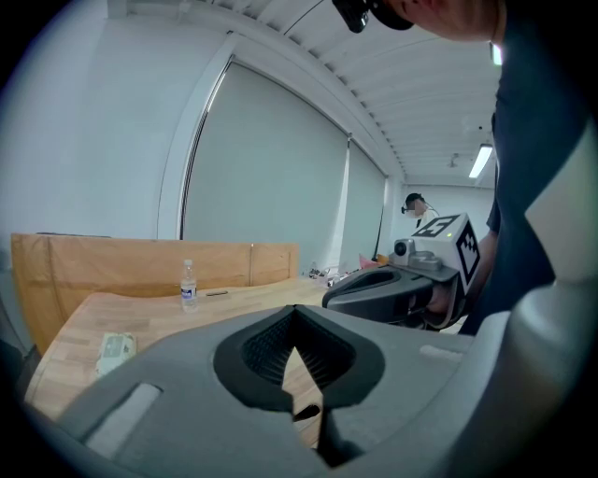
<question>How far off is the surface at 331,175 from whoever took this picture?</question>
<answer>1.71 meters</answer>
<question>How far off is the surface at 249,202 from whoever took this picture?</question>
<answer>1.10 meters</answer>
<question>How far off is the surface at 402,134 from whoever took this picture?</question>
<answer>1.83 meters</answer>
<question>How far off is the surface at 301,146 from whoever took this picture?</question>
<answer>1.34 meters</answer>
